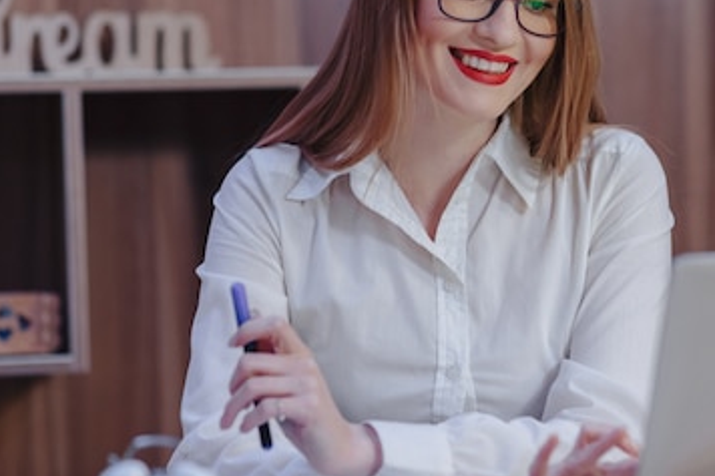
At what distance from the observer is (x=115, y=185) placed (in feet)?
10.6

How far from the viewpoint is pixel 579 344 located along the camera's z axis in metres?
1.89

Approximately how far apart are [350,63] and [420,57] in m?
0.08

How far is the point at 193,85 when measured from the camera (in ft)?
9.85

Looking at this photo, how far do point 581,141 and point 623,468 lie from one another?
1.77ft

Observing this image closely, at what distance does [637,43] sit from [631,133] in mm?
1221

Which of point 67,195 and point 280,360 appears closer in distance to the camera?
point 280,360

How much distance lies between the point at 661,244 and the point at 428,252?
0.82 feet

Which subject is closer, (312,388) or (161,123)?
(312,388)

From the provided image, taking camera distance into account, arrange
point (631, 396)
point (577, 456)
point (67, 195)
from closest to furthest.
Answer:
point (577, 456) < point (631, 396) < point (67, 195)

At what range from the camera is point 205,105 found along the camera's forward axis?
3.25 metres

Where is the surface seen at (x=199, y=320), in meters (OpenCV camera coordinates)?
(-0.16, 0.08, 1.86)

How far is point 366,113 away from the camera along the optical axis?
1949 millimetres

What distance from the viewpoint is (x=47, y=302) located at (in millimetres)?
3011

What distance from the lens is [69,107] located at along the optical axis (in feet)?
9.78

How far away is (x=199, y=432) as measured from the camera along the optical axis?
5.81 feet

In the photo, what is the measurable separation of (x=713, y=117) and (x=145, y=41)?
1014 millimetres

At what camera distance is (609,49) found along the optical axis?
3219 millimetres

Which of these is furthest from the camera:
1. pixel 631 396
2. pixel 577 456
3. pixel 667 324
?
pixel 631 396

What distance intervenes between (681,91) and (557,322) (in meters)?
1.42

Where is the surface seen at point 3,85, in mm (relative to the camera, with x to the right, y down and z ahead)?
(-568, -245, 2965)

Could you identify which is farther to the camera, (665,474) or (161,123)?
(161,123)

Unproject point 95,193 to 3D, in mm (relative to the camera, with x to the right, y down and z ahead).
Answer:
(-458, -78, 3235)
